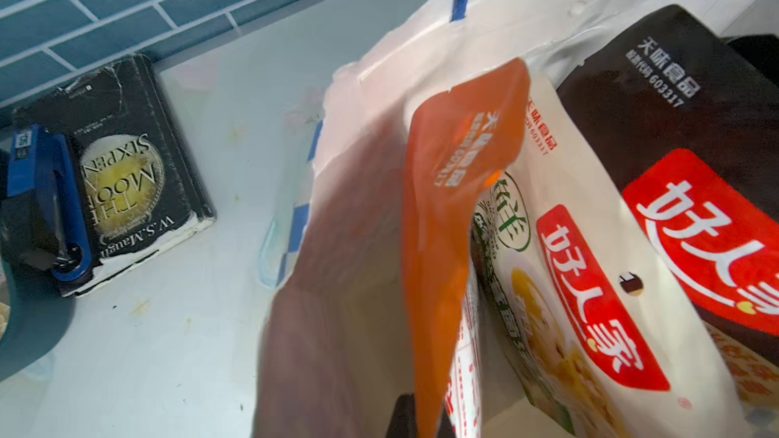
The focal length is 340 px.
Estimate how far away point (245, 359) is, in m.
0.334
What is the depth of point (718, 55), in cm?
11.7
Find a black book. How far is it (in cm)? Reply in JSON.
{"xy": [144, 199], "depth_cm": 35.5}
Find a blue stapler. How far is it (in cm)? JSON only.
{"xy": [41, 214], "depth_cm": 30.5}
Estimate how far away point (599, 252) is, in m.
0.138
